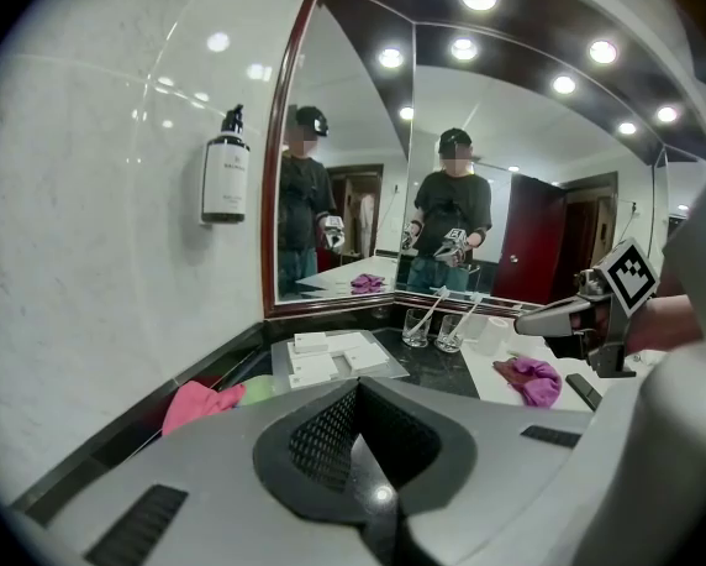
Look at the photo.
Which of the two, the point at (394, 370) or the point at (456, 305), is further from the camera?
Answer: point at (456, 305)
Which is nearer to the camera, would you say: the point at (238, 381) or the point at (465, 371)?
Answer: point at (238, 381)
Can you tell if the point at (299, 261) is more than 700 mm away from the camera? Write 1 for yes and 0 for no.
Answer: 0
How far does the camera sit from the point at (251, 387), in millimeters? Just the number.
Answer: 324
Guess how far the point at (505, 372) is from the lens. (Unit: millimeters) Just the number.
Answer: 388
